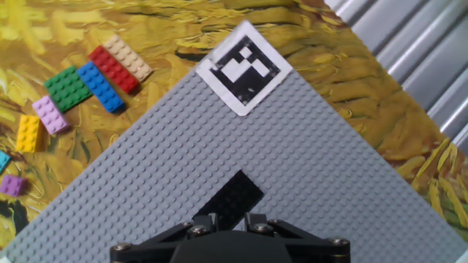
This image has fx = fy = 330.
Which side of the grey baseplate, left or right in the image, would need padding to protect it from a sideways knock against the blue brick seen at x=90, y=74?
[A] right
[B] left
B
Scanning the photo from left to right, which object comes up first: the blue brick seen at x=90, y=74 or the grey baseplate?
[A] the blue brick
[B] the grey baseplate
A
